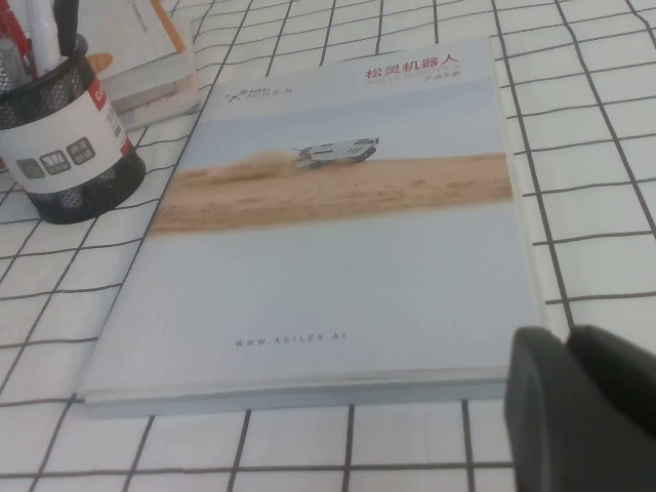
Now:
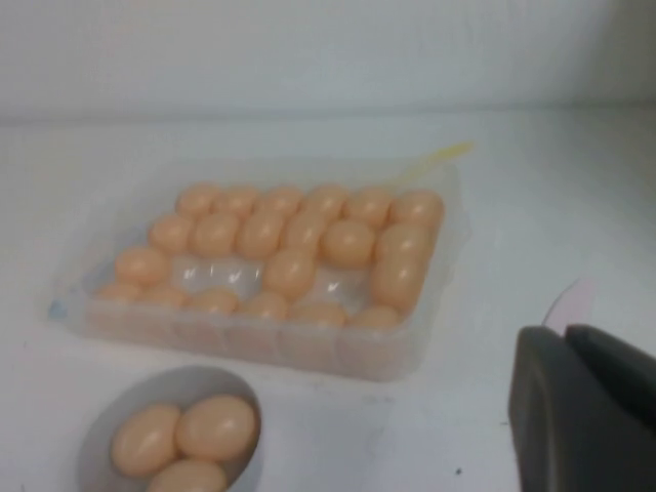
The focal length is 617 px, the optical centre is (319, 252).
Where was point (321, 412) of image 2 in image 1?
[133, 236]
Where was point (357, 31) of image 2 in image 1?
out of view
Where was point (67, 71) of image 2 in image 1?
out of view
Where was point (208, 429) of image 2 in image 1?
out of view
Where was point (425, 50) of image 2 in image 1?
out of view
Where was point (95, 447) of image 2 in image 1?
out of view
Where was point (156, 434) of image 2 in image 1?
out of view
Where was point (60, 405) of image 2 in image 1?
out of view
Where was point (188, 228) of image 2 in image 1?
out of view
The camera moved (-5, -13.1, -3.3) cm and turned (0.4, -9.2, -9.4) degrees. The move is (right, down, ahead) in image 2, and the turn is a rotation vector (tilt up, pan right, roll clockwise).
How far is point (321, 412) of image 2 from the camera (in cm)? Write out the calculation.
Same point in image 1: (133, 236)
Lens distortion: small
Corrected for the turn = (133, 236) rotated by (-0.4, 9.2, 9.4) degrees = (241, 220)
Parallax in y = 220 - 412 = -192 px
Pixels from centre = 220 - 252 = -32 px
Depth = (focal length * move down - pixels from centre * move ahead) / parallax = (617 * (-13.1) - (-32) * (-3.3)) / (-192) = (-8082.7 - 105.6) / (-192) = -8188.3 / (-192) = 42.6 cm
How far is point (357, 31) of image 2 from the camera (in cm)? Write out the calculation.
Same point in image 1: out of view, so can't triangulate
Depth: about 67.3 cm
